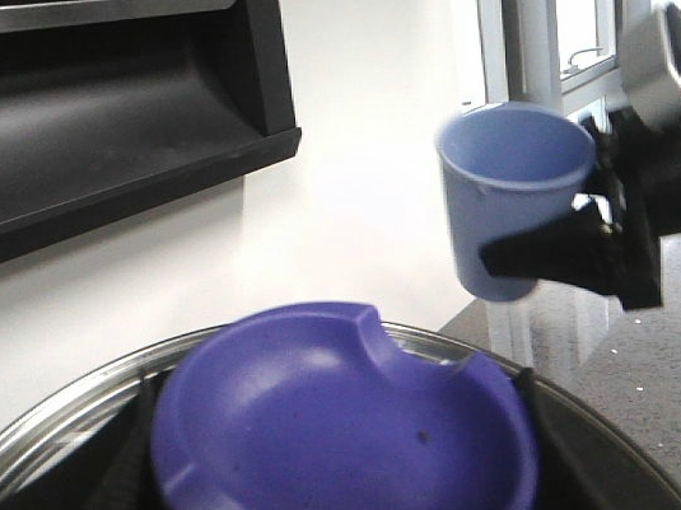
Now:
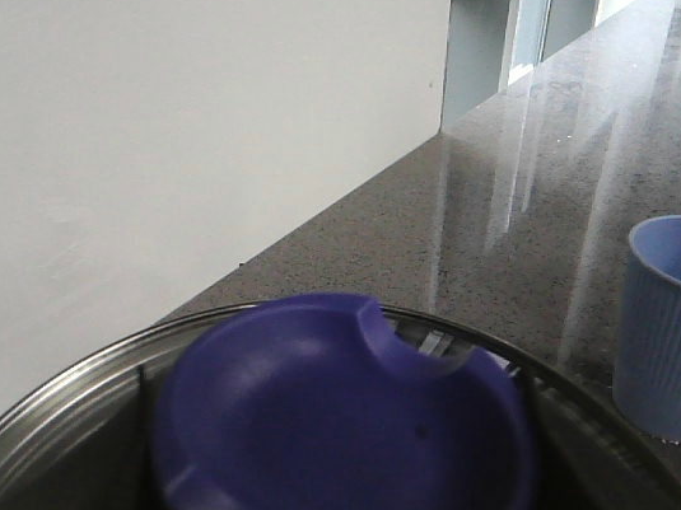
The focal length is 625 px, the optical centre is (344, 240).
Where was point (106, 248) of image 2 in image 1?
hidden
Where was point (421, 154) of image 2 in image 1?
[467, 315]
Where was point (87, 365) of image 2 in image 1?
moved
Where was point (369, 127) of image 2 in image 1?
[417, 304]
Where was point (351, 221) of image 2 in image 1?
hidden
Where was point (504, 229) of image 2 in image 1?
hidden
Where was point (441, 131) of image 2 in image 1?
hidden
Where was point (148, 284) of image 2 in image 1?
hidden
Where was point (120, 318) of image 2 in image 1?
hidden
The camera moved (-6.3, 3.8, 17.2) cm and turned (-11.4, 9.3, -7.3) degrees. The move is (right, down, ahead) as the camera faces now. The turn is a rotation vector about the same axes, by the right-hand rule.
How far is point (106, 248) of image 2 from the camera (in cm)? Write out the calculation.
Same point in image 1: hidden, so can't triangulate
Depth ≈ 38.5 cm
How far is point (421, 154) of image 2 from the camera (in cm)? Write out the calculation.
Same point in image 1: (467, 315)
Lens distortion: small
Corrected for the turn = (467, 315) rotated by (11.4, -9.3, 7.3) degrees = (361, 198)
Parallax in x = 361 − 421 = -60 px
Pixels from centre = 361 − 344 = 17 px
Depth = (focal length × move right − pixels from centre × move ahead) / parallax = (625 × (-6.3) − 17 × 17.2) / (-60) = (-3937.5 − 292.4) / (-60) = -4229.9 / (-60) = 70.5 cm
